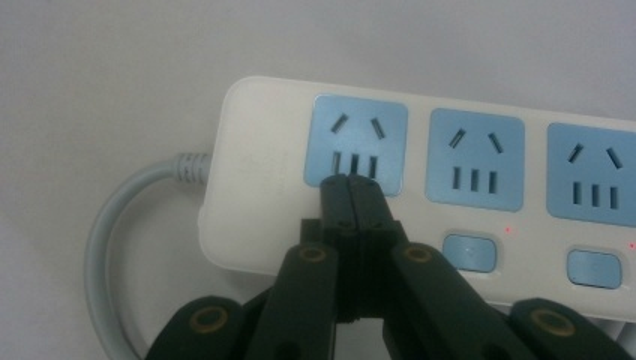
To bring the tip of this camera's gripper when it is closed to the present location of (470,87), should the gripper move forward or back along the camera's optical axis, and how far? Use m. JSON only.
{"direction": "forward", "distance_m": 0.041}

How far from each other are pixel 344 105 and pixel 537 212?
0.08m

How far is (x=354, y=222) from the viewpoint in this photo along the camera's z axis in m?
0.08

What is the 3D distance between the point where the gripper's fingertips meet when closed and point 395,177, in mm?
20

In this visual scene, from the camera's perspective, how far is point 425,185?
113 mm

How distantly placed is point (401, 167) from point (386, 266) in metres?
0.05

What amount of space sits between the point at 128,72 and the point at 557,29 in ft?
0.68

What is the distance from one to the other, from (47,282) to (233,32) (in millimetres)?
137

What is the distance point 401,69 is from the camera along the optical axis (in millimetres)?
154

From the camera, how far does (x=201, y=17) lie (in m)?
0.16

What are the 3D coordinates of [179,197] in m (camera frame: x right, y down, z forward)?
(-0.060, 0.008, 0.142)

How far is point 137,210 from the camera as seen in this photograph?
14.0 centimetres

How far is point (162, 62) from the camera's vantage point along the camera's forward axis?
15.3 cm

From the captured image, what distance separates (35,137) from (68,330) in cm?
8.6

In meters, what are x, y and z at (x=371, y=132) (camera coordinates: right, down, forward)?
(0.019, -0.017, 0.116)

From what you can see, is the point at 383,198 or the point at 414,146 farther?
the point at 414,146

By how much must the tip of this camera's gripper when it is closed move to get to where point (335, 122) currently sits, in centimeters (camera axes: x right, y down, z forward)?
(-0.2, -2.7, 0.5)

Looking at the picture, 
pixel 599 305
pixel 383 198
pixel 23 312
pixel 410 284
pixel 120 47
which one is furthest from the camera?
pixel 120 47

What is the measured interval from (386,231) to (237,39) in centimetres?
12.5

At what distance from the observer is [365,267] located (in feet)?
0.26

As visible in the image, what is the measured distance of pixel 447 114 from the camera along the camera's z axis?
11.8cm

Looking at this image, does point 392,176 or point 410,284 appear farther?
point 392,176

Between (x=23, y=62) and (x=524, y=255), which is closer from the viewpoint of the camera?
(x=524, y=255)

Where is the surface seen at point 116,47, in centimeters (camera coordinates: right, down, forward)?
(-9.6, -6.3, 15.4)

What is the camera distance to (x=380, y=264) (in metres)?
0.08

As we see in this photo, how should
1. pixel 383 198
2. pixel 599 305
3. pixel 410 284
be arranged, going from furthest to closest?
pixel 599 305 → pixel 383 198 → pixel 410 284

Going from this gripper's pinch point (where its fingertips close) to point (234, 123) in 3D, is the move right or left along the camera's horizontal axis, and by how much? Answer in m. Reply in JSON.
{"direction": "left", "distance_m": 0.039}
